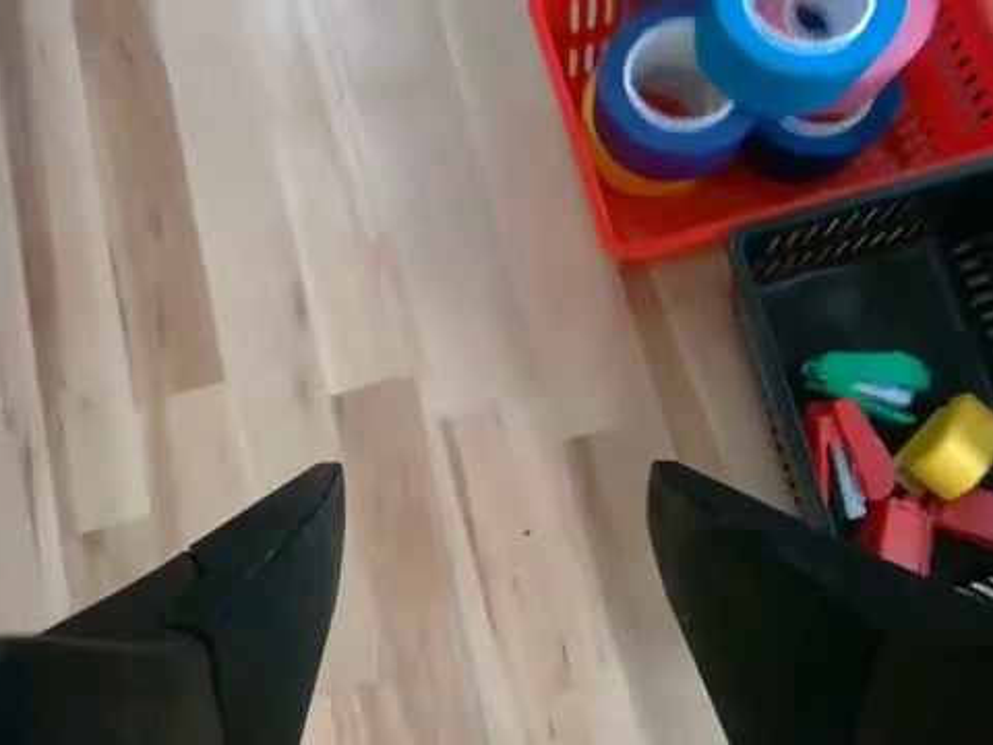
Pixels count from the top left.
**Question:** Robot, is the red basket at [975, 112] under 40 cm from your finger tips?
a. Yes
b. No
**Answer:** a.

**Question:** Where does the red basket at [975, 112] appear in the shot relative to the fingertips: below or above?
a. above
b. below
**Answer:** a.

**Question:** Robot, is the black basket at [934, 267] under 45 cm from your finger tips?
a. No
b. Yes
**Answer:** b.

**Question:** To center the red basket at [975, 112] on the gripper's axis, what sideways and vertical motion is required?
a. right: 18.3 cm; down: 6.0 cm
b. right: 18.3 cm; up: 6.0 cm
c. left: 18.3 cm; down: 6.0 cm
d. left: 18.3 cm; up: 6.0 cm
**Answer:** b.

